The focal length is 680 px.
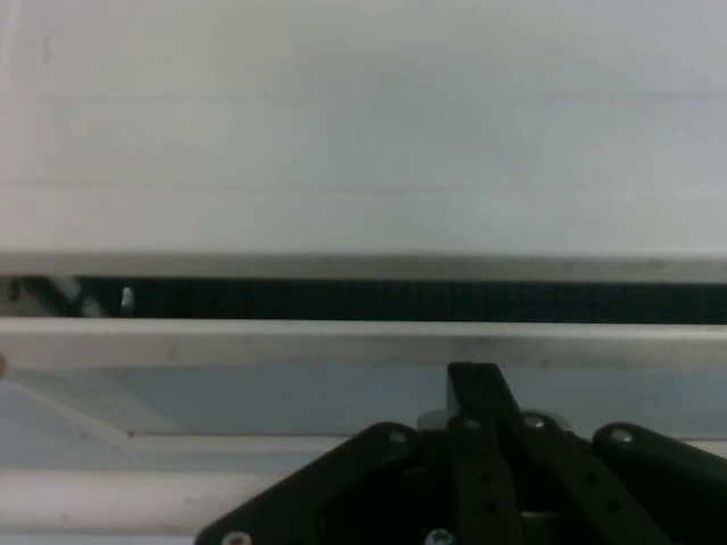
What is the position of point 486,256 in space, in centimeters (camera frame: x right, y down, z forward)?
(3.5, -0.4, 19.4)

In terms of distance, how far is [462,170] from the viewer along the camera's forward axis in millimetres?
205

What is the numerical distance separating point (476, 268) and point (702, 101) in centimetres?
9.1

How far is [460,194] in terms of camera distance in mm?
202

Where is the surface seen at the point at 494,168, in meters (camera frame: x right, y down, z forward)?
(0.039, -0.031, 0.206)

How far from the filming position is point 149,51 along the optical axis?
0.738ft

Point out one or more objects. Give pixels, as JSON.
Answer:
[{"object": "oven", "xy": [342, 299]}]

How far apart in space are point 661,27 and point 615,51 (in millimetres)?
20

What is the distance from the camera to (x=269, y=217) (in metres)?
0.199

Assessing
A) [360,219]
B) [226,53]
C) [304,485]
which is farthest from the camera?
[226,53]

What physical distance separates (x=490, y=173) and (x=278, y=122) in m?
0.067

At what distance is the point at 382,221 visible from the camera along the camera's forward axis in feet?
0.650

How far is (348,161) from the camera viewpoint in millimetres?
207

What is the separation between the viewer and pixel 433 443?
131 mm

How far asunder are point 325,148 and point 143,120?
57 mm

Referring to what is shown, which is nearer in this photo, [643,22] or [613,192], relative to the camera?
[613,192]

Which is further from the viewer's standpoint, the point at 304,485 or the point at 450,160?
the point at 450,160

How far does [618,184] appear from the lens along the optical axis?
20.3 cm
